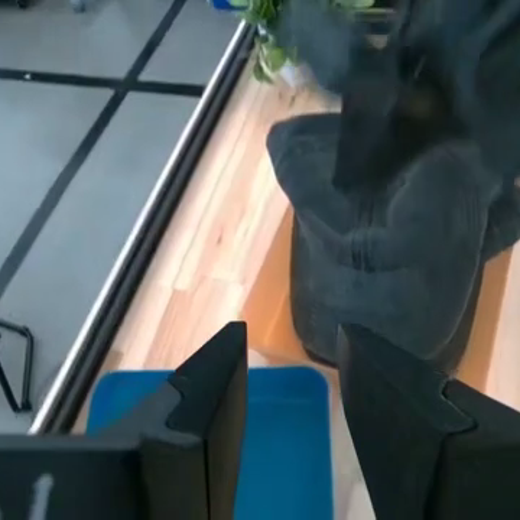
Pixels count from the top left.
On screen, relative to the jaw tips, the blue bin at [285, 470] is lower.
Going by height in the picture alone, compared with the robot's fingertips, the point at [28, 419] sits lower.
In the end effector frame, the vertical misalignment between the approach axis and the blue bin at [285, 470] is 9 in down.
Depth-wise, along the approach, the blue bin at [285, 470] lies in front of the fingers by 8 in.
